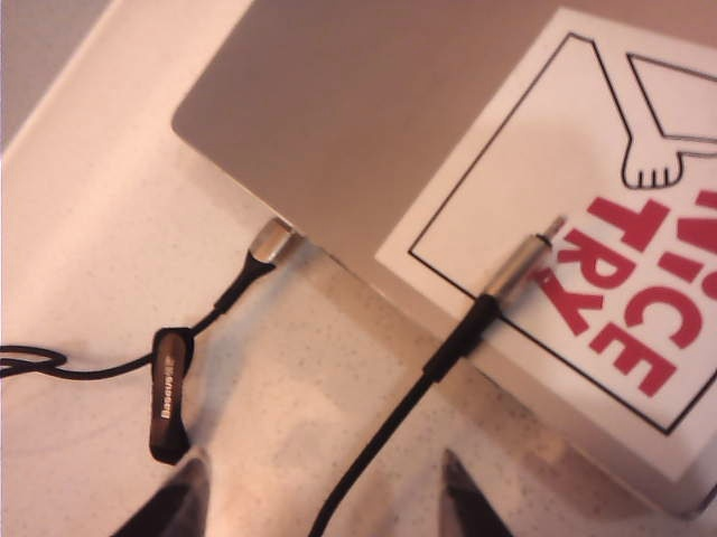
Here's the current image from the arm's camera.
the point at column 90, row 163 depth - 28.2 centimeters
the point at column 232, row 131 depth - 20.1 centimeters
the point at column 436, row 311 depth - 13.6 centimeters
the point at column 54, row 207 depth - 28.5 centimeters
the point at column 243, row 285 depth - 18.5 centimeters
